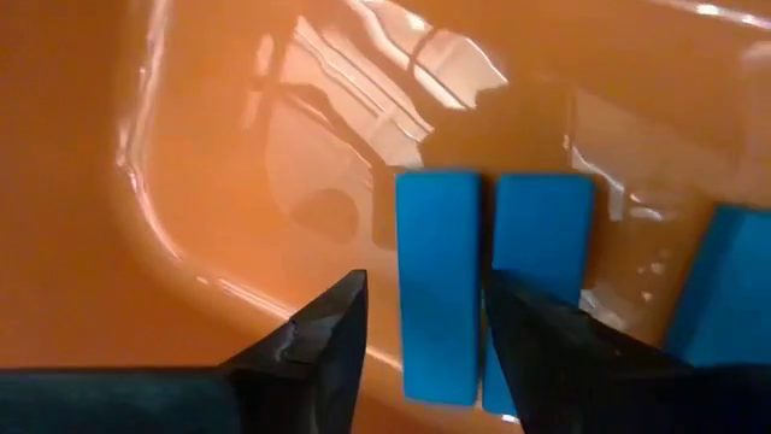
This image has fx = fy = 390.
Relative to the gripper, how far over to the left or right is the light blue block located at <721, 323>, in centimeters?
7.4 to the right

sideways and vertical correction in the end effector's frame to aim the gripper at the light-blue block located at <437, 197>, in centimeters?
0.3 to the right; 2.3 up

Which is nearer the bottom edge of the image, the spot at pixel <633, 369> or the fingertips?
the spot at pixel <633, 369>

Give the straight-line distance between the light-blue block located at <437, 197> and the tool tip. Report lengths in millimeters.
25

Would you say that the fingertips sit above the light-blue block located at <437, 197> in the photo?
no

